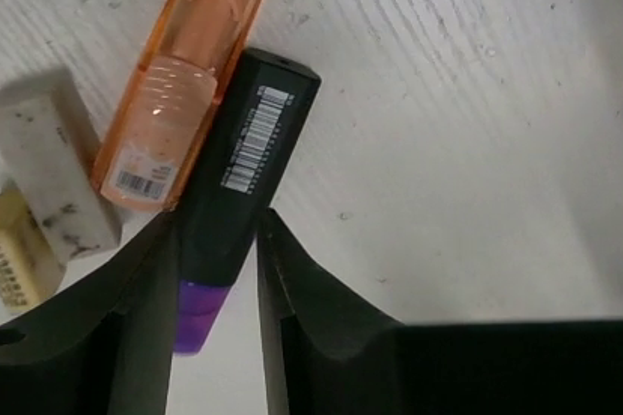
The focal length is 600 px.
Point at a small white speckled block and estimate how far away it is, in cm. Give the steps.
Pixel: (36, 119)
Opposite edges: (19, 82), (96, 252)
Apparent span = √((96 - 19)² + (252 - 82)²) = 187 px
Physical span ≈ 5.6 cm
Distance from the camera = focal length · physical span / apparent span = 600 · 5.6 / 187 = 18.0 cm
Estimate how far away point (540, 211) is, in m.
0.20
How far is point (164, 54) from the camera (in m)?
0.15
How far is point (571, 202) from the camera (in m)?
0.20
